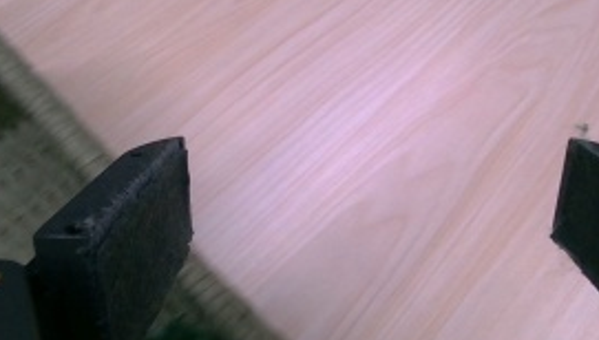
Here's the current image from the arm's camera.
camera range to the spot at (275, 199) (centimeters): 26
viewer distance to the spot at (518, 307) (centimeters): 23
estimated depth of the spot at (204, 40) (centimeters): 32
the spot at (544, 281) depth (centimeters): 24
farther item, the spot at (87, 221) vs the spot at (153, 34): spot at (153, 34)
